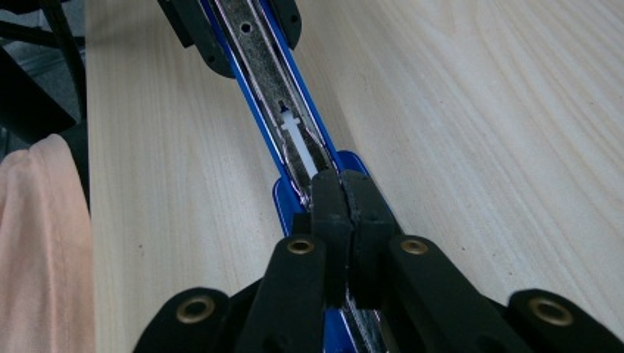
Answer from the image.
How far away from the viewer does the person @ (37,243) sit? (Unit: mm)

184 mm

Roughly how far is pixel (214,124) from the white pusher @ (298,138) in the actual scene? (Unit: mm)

83 mm

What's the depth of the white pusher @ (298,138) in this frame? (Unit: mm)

134 mm

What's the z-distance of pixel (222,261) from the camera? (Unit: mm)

163 mm

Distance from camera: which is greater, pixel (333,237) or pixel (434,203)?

Pixel (434,203)

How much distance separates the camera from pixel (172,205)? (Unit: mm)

180 mm

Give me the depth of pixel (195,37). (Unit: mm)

125 mm

